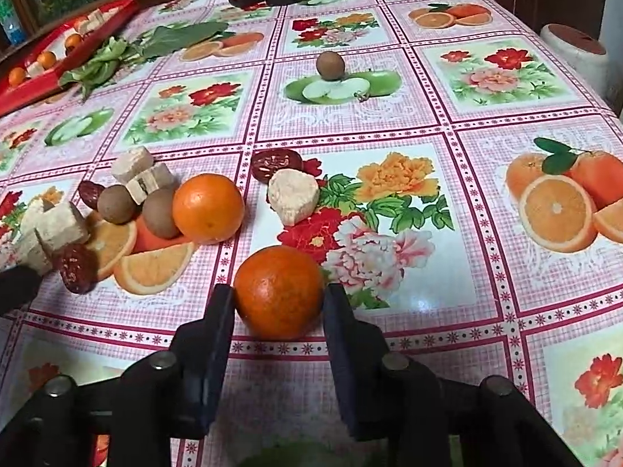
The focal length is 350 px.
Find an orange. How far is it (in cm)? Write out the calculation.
Location: (278, 285)
Endpoints: (278, 245), (278, 340)
Apparent size = 340 - 245 = 95 px
True size ≈ 3.2 cm
Depth = focal length × true size / apparent size = 350 × 3.2 / 95 = 11.8 cm
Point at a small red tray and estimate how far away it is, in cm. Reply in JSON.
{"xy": [4, 99], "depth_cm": 35.0}
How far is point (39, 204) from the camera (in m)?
0.181
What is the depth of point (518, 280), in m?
0.110
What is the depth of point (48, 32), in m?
1.050
